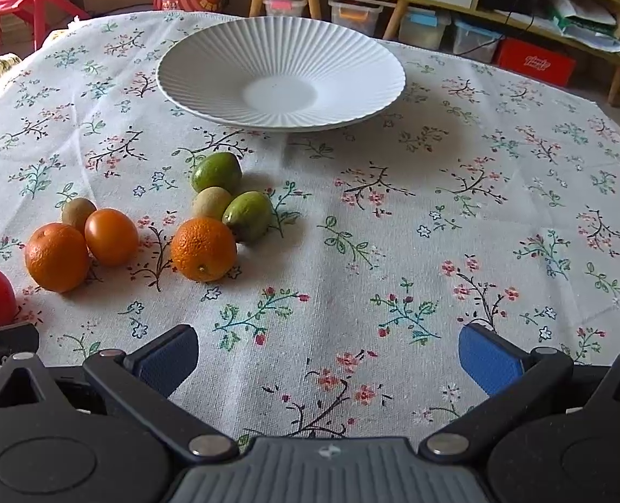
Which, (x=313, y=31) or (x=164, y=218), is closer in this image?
(x=164, y=218)

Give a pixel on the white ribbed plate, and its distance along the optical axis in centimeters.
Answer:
(218, 55), 33.3 centimeters

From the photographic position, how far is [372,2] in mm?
1037

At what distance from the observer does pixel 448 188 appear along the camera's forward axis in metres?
0.281

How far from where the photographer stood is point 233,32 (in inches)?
13.63

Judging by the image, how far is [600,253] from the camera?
25.1cm

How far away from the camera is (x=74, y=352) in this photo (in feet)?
0.596

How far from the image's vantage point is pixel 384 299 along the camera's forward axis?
0.219 m

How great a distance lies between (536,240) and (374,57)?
21.3cm

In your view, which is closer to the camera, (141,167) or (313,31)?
(141,167)

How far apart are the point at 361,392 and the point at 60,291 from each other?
171 millimetres

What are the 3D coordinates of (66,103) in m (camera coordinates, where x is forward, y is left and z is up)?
(0.320, 0.238, 0.140)

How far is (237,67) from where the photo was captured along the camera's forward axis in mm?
338

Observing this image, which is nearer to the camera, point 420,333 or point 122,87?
point 420,333

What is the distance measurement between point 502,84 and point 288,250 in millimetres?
352

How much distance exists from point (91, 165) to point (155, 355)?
228 millimetres

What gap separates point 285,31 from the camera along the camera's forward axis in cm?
35.8

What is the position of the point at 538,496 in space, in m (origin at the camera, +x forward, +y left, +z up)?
(0.040, -0.030, -0.033)
